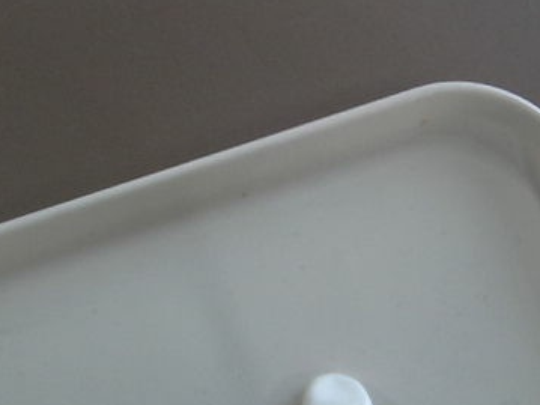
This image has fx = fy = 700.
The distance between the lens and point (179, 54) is 18.7 cm.
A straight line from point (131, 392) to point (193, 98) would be 7.5 cm long.
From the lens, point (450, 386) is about 17.6 cm away.
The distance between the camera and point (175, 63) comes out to 18.6 cm.
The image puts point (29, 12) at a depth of 18.6 cm.
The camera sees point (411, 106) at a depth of 18.0 cm.
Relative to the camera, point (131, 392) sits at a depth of 17.1 cm.
